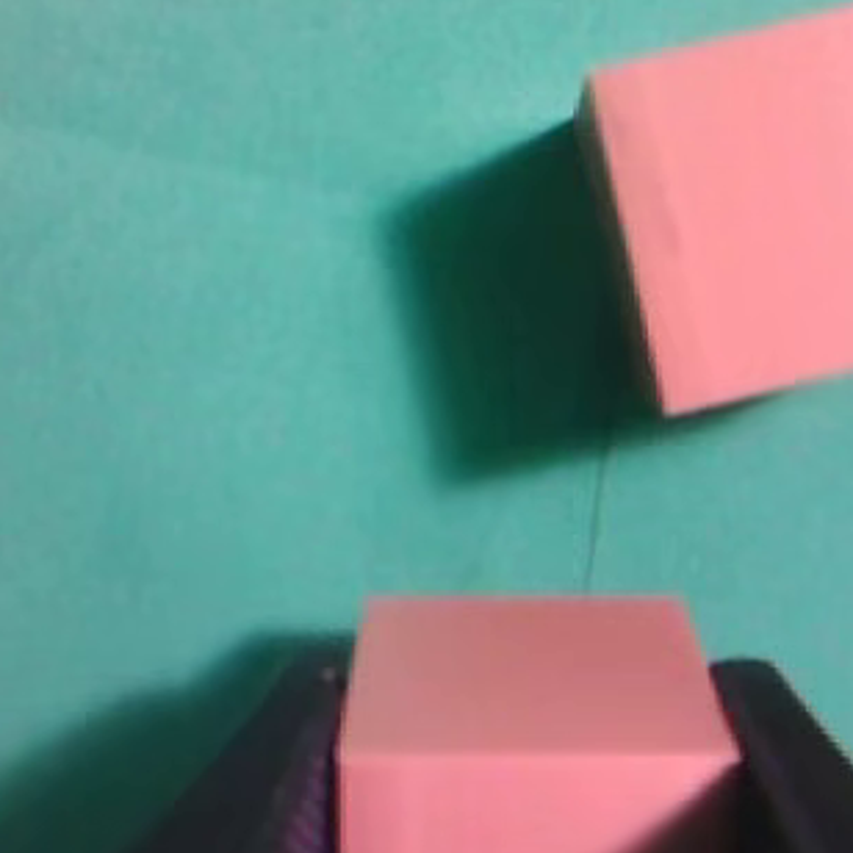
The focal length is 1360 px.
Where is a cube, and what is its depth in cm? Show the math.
Position in the image: (538, 754)
Endpoints: (339, 832), (729, 832)
Span in the image = 729 - 339 = 390 px
Actual span: about 2.9 cm
Depth = focal length * actual span / span in the image = 1360 * 2.9 / 390 = 10.1 cm
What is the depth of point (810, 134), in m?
0.12
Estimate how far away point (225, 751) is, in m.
0.10
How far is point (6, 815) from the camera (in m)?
0.15
